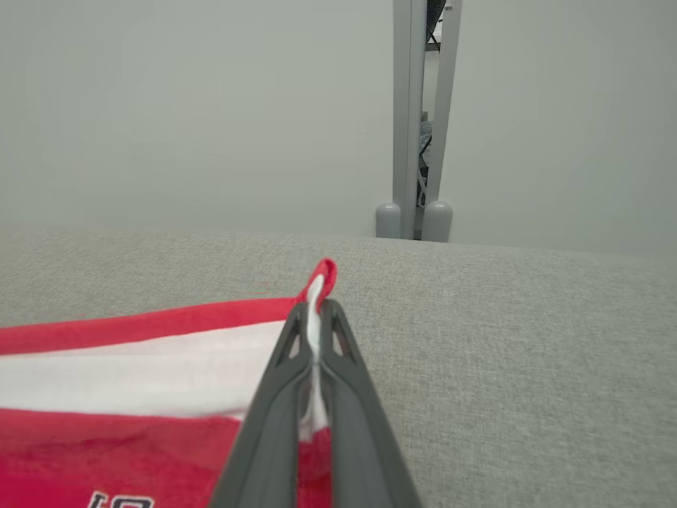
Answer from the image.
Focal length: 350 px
<question>Along the viewing direction, how far away is the grey post at pixel 417,120, in cm? Roughly is fine. Leave out the unit.</question>
<answer>47</answer>
<question>How far off is the grey post at pixel 417,120 from the point at 406,231, in cm? Roughly is fine. Leave out the unit.</question>
<answer>16</answer>
<question>The point at 273,256 closer than the point at 668,64? (yes/no)</question>
<answer>Yes</answer>
<question>What's the distance between the point at 668,64 and the point at 273,256, in cm? Roughly is fine. Leave out the unit.</question>
<answer>45</answer>
<question>Now determine: the point at 406,231 or the point at 622,68, which is farther from the camera?</question>
<answer>point at 406,231</answer>
<question>How far away does the point at 569,220 sit from the point where this was shot, in cm? Roughly is fine. Leave out the unit.</question>
<answer>50</answer>
<question>How far off is the point at 369,61 from the point at 620,266, in cm? Roughly is fine. Leave out the unit.</question>
<answer>34</answer>
<question>Looking at this photo, is the point at 620,266 or the point at 369,61 farther from where the picture was taken?</question>
<answer>point at 369,61</answer>
